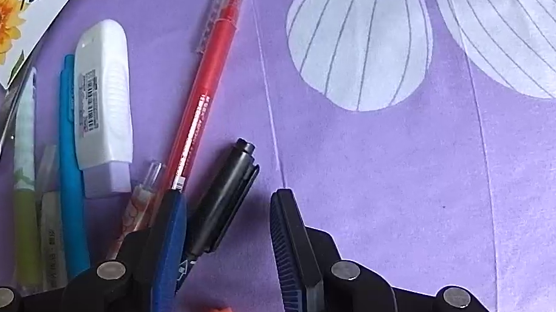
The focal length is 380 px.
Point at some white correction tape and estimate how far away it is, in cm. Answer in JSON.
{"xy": [106, 107], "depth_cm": 14.7}
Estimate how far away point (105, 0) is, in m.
0.19
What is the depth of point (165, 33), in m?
0.17
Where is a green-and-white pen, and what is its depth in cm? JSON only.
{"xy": [27, 174], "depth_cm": 15.0}
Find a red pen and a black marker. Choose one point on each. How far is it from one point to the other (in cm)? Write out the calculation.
Red pen: at (214, 59), depth ~ 15.5 cm
Black marker: at (223, 204), depth ~ 13.0 cm
Difference in the image plane ~ 5.5 cm
Depth difference = 15.5 - 13.0 = 2.5 cm
Distance = sqrt(difference in the image plane**2 + depth difference**2) = sqrt(5.5**2 + 2.5**2) = 6.0 cm
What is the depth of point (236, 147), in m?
0.14
